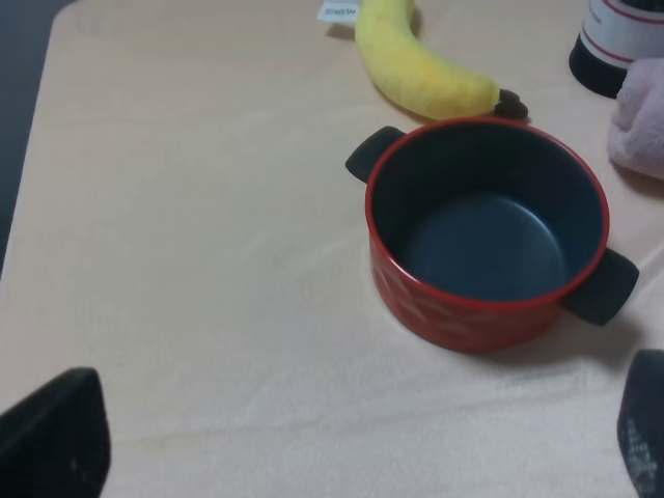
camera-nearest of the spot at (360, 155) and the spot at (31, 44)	The spot at (360, 155)
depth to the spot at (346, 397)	389 millimetres
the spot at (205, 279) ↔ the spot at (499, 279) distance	203 millimetres
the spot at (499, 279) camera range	430 millimetres
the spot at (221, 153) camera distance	511 millimetres
